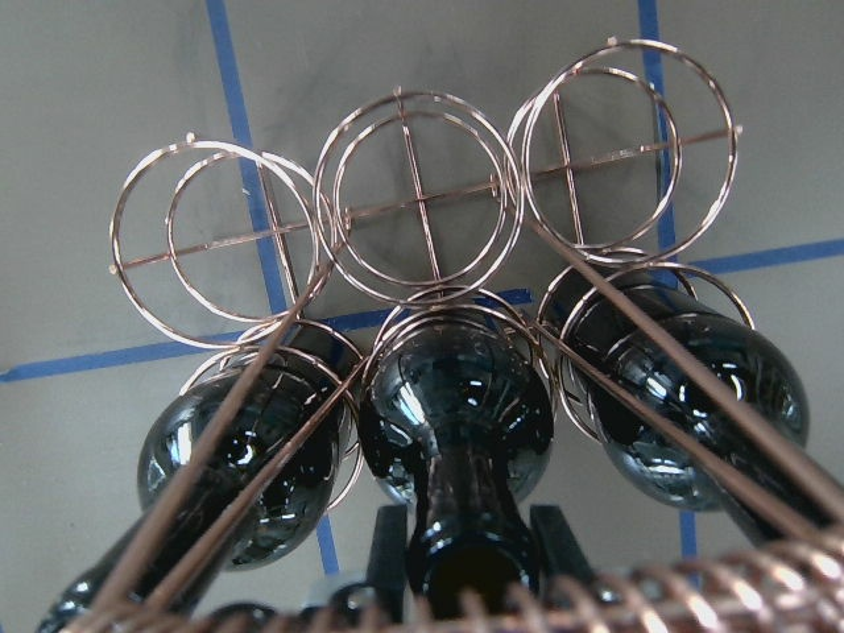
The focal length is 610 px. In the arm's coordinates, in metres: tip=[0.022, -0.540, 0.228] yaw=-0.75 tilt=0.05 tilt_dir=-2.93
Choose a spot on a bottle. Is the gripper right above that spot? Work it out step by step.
Bottle: at (455, 427)
Going straight down, the gripper lands at: (455, 362)
Error right in the image ≈ -0.003 m
Error up in the image ≈ 0.024 m, after correcting for the viewing angle (in raw pixels, the point is below the landing spot)
Image right, in the arm's axes = (cos(yaw), sin(yaw)) = (cos(-0.75), sin(-0.75)) = (0.732, -0.682)
Image up, in the arm's axes = (-sin(yaw), cos(yaw)) = (0.682, 0.732)
Move = error right × image right + error up × image up = -0.003 × (0.732, -0.682) + 0.024 × (0.682, 0.732) = (0.014, 0.020) m
Target = tip + move = (0.022, -0.540) + (0.014, 0.020) = (0.036, -0.520) m
Distance to move = √(0.014² + 0.020²) = 0.024 m
Lined up (within 0.02 m)? 0.024 ≥ 0.02, so no
